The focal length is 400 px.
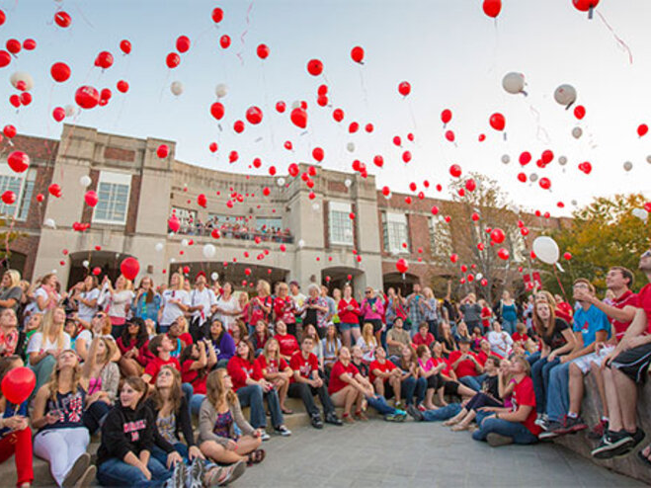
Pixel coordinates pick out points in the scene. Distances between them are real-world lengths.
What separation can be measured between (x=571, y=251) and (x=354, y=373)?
2074 centimetres

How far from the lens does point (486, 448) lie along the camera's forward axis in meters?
4.96

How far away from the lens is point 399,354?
9.15 meters

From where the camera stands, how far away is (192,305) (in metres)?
7.90

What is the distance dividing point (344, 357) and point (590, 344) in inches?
147

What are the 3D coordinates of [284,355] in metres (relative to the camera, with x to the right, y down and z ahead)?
(-0.77, 2.06, 7.39)

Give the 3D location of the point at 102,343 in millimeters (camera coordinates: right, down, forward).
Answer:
(-2848, 1266, 5111)

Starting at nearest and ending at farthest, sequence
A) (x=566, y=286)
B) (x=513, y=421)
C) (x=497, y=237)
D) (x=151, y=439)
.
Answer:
(x=151, y=439) < (x=513, y=421) < (x=497, y=237) < (x=566, y=286)

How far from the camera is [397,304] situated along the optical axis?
1072 centimetres

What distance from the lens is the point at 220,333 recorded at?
6.97 m

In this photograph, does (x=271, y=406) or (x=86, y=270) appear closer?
(x=271, y=406)

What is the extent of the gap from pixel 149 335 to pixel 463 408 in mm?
5321

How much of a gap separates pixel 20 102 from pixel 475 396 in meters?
9.86

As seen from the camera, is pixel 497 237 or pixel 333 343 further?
pixel 497 237

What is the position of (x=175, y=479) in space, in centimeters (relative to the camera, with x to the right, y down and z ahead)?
(-134, 210, 356)

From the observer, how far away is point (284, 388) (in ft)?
21.4

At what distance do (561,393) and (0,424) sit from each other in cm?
571

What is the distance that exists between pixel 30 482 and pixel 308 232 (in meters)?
17.6

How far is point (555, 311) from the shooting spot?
18.7 ft

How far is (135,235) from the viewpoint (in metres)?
18.1

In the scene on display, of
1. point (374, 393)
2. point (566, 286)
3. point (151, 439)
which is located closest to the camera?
point (151, 439)

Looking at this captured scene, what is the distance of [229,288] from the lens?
8.66m

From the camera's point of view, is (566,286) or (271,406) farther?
(566,286)
